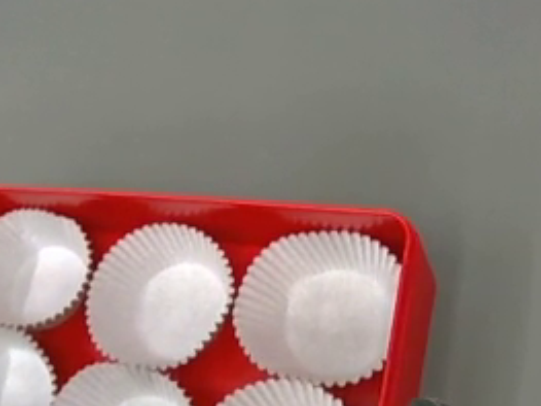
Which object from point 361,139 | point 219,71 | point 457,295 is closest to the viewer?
point 457,295

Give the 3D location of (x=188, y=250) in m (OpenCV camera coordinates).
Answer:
(-0.040, 0.023, 0.384)

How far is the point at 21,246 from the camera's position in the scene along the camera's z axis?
41.6 cm

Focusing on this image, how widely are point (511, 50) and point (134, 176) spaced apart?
19.7 centimetres

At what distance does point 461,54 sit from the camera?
409 millimetres

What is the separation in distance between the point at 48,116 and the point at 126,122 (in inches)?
2.14

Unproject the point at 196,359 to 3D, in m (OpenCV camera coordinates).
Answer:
(-0.035, 0.074, 0.374)

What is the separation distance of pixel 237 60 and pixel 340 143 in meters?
0.08

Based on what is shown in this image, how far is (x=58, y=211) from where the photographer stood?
0.41 metres

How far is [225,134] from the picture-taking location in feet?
1.42

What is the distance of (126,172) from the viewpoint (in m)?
0.44

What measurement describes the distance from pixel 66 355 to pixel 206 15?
20.5 centimetres

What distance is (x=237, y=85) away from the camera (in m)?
0.44

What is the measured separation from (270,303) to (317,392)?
0.05m

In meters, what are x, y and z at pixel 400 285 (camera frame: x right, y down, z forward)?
(0.049, 0.032, 0.314)

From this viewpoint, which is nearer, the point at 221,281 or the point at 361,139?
the point at 221,281

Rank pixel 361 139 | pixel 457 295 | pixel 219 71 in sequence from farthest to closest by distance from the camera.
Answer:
pixel 219 71, pixel 361 139, pixel 457 295

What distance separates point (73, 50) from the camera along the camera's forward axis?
0.49 m

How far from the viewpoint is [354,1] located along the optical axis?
1.443ft

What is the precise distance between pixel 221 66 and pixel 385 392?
0.719 feet

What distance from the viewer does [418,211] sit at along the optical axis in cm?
38.4

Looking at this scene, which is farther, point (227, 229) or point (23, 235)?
point (23, 235)
